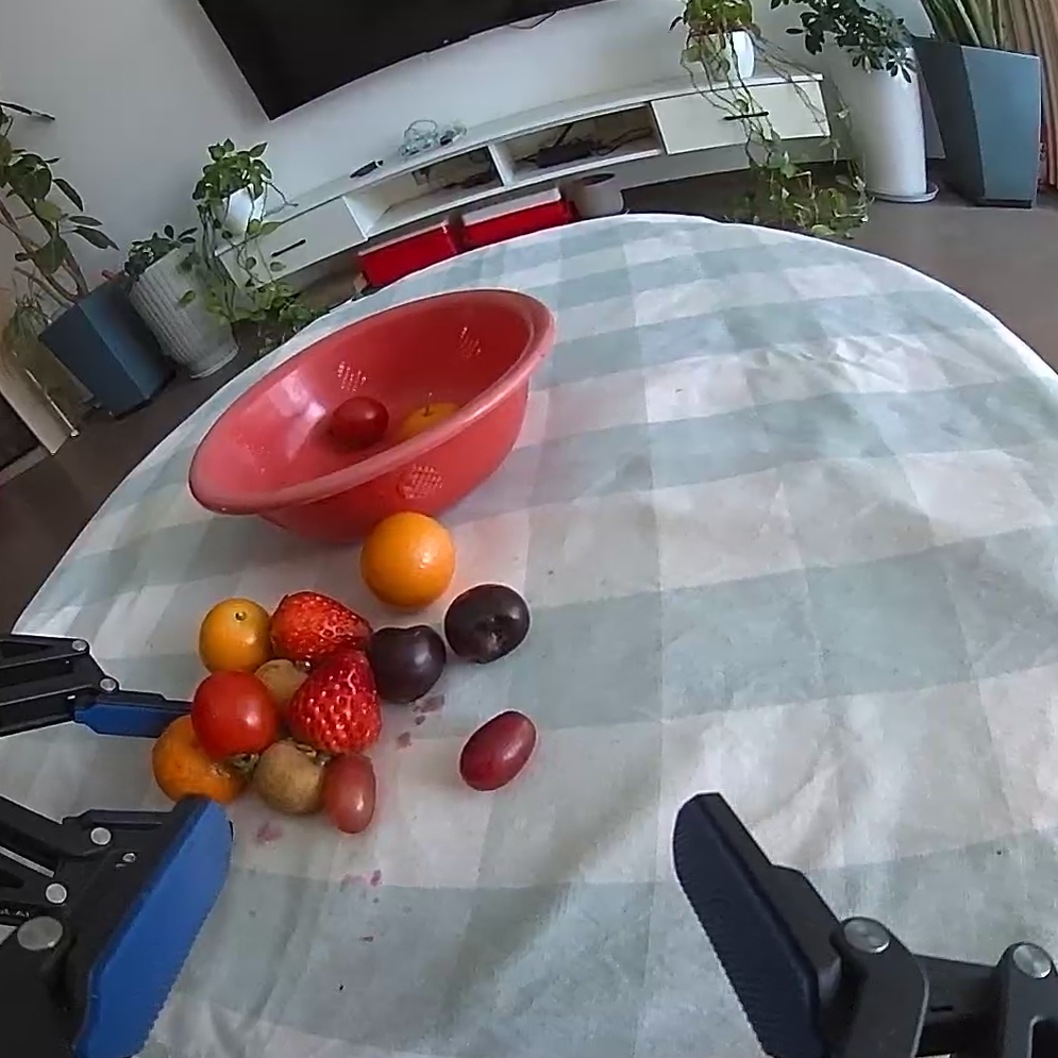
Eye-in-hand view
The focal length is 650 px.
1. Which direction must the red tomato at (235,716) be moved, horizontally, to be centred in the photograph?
right
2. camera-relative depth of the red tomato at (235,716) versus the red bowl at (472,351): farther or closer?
closer
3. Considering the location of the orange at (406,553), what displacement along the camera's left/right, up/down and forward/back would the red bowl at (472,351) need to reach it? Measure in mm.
left 30 millimeters, down 130 millimeters, back 101 millimeters
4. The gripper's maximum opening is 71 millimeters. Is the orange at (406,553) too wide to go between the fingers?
no
